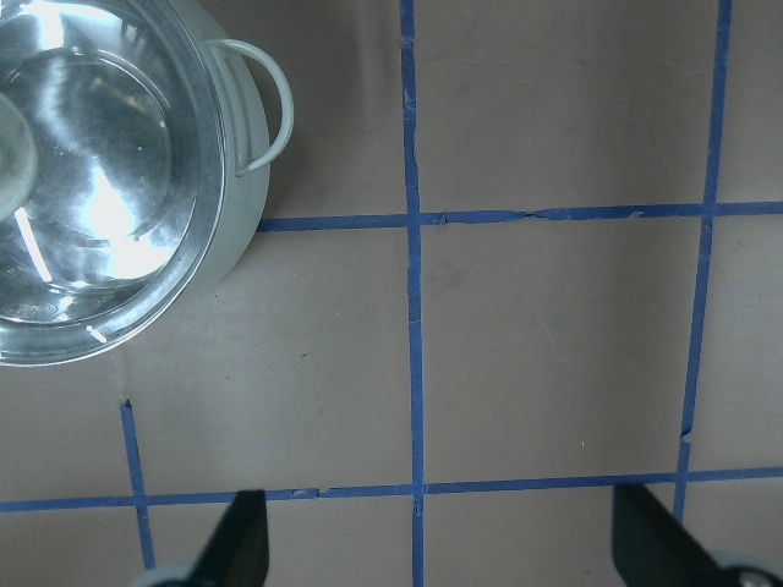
The side offset from the fingertips to the pot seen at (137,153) works out to 0.191 metres left.
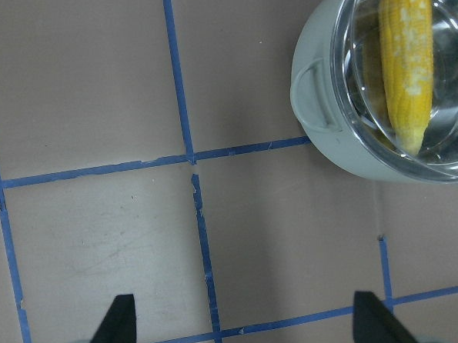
The side offset from the fingertips to the corn seen at (406,8) works out to 0.184 metres right.
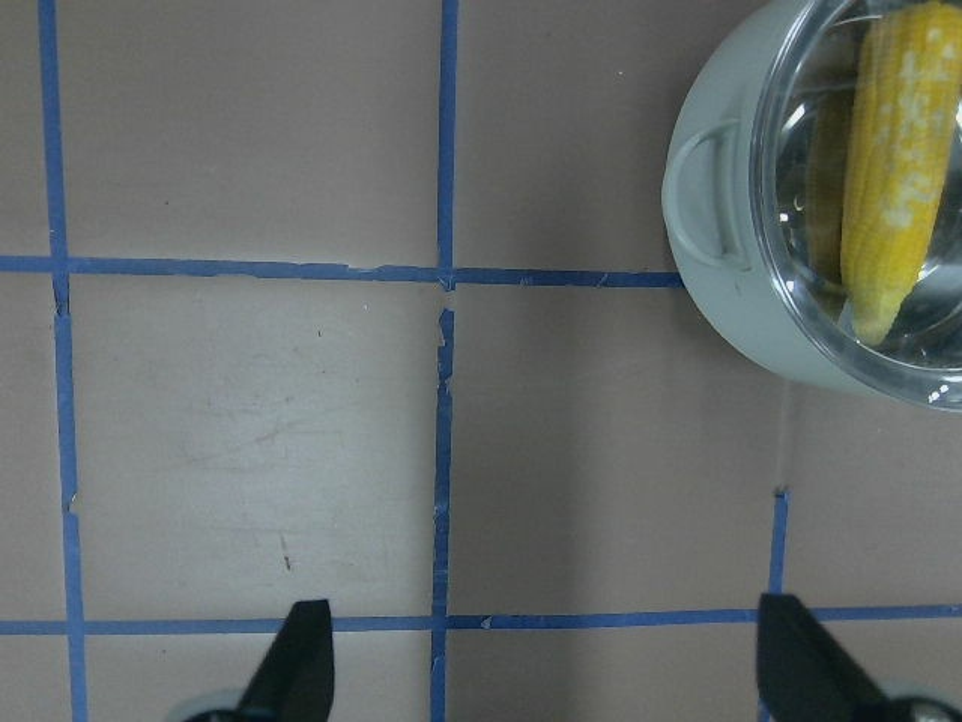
The side offset from the fingertips to the corn seen at (910,60) works out to 0.209 metres right.
